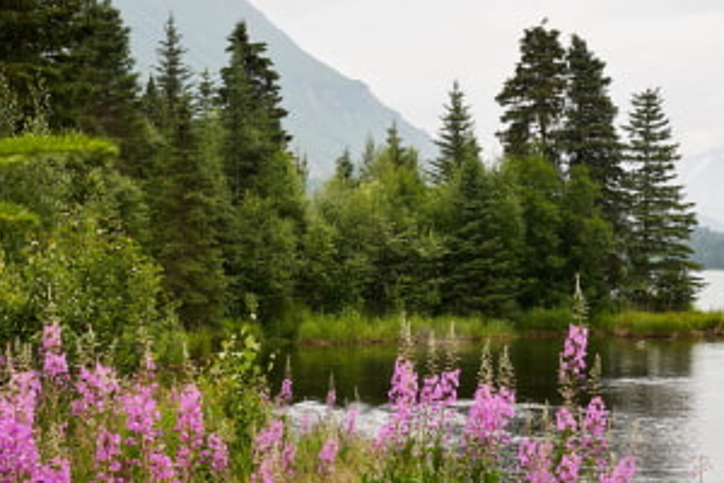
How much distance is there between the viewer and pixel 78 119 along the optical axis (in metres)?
27.9

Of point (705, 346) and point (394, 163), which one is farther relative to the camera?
point (394, 163)

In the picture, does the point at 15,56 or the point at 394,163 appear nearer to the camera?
the point at 15,56

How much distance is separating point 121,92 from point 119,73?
5.65 ft

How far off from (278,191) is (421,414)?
1646 inches

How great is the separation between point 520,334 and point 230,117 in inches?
773

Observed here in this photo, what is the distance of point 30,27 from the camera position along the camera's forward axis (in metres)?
25.7

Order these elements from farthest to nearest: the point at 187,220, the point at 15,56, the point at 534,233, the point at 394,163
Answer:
the point at 394,163 → the point at 534,233 → the point at 187,220 → the point at 15,56

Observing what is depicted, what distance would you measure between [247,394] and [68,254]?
525 cm

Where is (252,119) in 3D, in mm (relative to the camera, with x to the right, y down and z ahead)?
(-5875, -6714, 54347)

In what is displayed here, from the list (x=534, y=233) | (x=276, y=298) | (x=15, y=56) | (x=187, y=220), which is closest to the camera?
(x=15, y=56)

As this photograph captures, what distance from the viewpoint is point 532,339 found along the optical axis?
4221 centimetres

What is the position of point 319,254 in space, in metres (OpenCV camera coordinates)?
(-1.77, 0.56, 43.95)

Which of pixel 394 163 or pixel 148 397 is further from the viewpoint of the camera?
pixel 394 163

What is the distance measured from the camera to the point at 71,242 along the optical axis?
15.5 m

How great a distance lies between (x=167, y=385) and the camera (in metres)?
16.0

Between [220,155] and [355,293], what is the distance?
1121 cm

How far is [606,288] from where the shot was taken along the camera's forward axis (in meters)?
49.5

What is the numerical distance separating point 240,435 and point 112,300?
460 centimetres

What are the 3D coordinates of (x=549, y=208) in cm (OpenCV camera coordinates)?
(954, -166, 4875)

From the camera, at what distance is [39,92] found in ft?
76.1

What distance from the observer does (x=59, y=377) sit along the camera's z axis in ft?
28.1

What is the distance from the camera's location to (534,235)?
48917 mm
